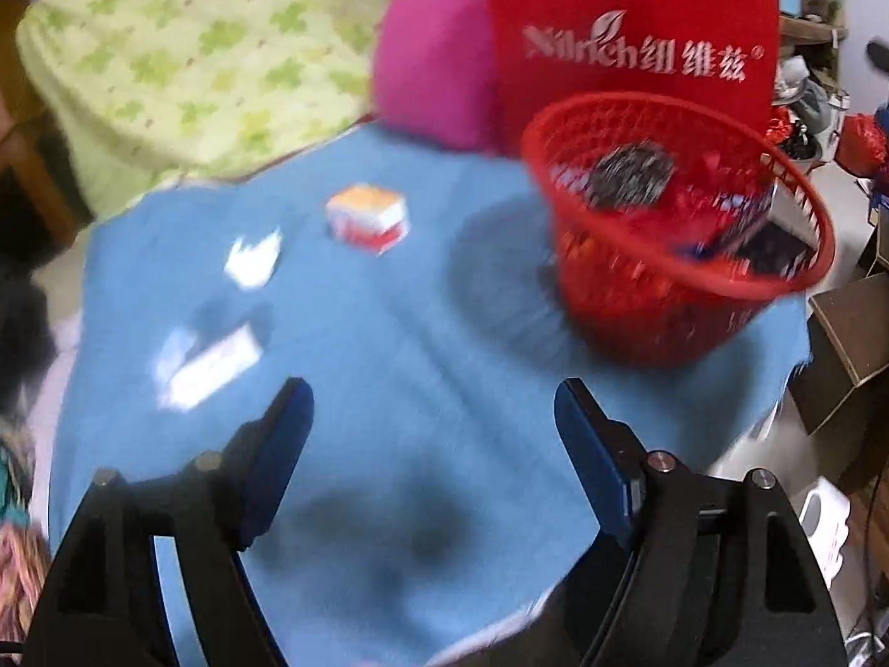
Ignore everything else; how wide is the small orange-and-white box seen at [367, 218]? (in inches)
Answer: 3.8 inches
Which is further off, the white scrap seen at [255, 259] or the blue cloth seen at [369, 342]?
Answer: the white scrap
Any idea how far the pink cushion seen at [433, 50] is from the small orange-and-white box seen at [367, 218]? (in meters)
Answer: 0.300 meters
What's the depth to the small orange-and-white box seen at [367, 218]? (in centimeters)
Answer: 38.5 centimeters
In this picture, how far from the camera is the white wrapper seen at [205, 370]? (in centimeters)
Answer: 32.4 centimeters
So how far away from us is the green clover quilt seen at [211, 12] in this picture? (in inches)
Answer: 27.8 inches
